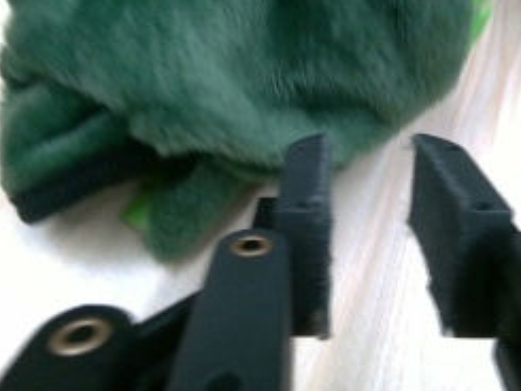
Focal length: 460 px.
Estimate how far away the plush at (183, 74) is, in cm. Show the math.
True span ≈ 14.1 cm
Endpoints: (1, 74), (458, 74)
Span in pixels = 458 - 1 = 457 px
Distance from the camera = focal length · true span / span in pixels = 460 · 14.1 / 457 = 14.2 cm
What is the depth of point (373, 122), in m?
0.149
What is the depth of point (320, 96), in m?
0.143
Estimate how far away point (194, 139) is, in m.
0.131
